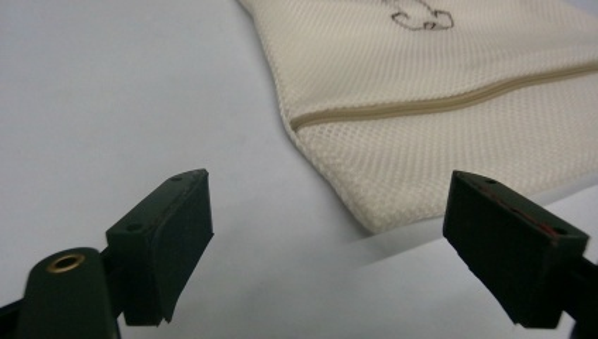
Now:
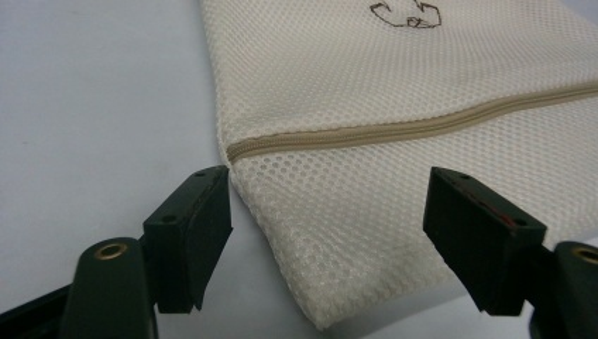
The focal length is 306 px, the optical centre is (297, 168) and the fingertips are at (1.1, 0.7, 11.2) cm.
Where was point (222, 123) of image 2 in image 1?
[283, 105]
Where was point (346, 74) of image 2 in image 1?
[377, 66]
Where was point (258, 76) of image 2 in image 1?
[307, 70]
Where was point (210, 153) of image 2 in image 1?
[277, 127]
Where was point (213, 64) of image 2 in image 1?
[271, 64]
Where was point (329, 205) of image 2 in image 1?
[374, 157]
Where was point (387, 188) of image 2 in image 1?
[419, 146]
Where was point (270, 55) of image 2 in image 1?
[314, 55]
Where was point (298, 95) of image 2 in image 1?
[341, 82]
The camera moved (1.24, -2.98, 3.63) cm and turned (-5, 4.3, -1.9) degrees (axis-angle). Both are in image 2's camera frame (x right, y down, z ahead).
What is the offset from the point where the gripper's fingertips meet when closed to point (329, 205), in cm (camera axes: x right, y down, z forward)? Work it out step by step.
Same point in image 1: (374, 157)
Lens distortion: small
Corrected for the turn = (374, 157) rotated by (5, -4.3, 1.9) degrees = (351, 133)
Shift in y = 133 - 205 = -72 px
Pixels from centre = 133 - 168 = -35 px
Depth = (focal length * move down - pixels from centre * move ahead) / shift = (306 * (-2.98) - (-35) * 3.63) / (-72) = (-911.88 - (-127.05)) / (-72) = -784.83 / (-72) = 10.9 cm
Right of the camera = (x - centre x) * depth / focal length = (329 - 297) * 10.9 / 306 = 1.1 cm
Down from the camera = (y - centre y) * depth / focal length = (205 - 168) * 10.9 / 306 = 1.3 cm
Offset = (right, down, depth) - fingertips = (1.1, 1.3, 10.9) - (1.1, 0.7, 11.2) = (0.0, 0.6, -0.3) cm
Between the fingers? yes
